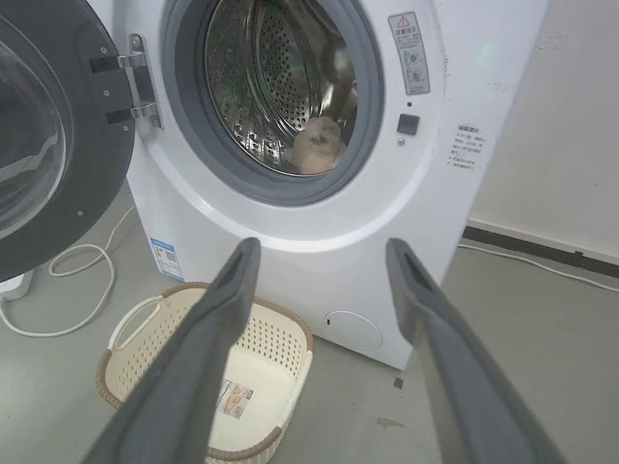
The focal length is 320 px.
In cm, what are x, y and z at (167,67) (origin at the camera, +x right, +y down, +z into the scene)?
(-21.3, -24.7, 46.7)

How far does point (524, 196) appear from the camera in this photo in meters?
0.847

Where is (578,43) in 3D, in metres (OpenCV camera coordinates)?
(0.572, -0.401, 0.628)

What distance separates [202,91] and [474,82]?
0.421 metres

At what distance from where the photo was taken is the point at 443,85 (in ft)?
1.061

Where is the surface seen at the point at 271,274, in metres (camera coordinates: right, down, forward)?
(-0.073, 0.081, 0.601)

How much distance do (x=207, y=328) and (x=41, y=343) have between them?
2.703 feet

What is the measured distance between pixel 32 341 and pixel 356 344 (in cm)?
68.7

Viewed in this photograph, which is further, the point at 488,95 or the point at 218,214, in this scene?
the point at 218,214

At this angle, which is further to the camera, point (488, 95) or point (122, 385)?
point (122, 385)

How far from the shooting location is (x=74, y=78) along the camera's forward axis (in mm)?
415

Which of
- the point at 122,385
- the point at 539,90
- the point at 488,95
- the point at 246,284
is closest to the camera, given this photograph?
the point at 246,284

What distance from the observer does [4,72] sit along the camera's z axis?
315 millimetres

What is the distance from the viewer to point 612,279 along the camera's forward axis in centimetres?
84.7

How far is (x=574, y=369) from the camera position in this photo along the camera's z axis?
2.105 feet

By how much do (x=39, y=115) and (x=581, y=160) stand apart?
105.5cm

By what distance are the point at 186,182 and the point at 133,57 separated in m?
0.212

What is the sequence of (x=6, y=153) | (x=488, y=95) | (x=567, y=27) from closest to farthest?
(x=488, y=95) < (x=6, y=153) < (x=567, y=27)

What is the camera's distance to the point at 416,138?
372 mm

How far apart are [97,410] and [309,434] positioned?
15.05 inches

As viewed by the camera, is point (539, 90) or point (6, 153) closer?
point (6, 153)

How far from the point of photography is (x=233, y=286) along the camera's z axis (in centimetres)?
8.9

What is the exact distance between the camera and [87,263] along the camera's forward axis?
85.5cm
